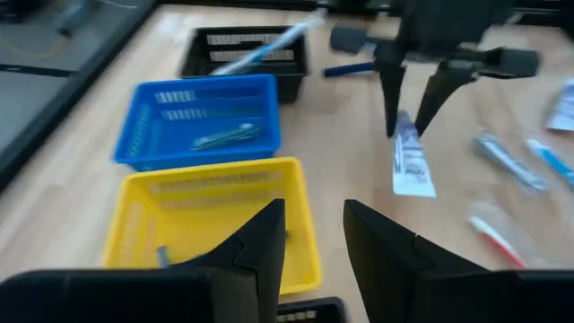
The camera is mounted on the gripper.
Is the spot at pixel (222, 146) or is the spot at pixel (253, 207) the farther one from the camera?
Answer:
The spot at pixel (222, 146).
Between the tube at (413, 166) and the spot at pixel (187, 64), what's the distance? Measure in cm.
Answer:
28.7 cm.
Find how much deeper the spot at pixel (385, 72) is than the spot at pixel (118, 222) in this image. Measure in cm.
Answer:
5.0 cm.
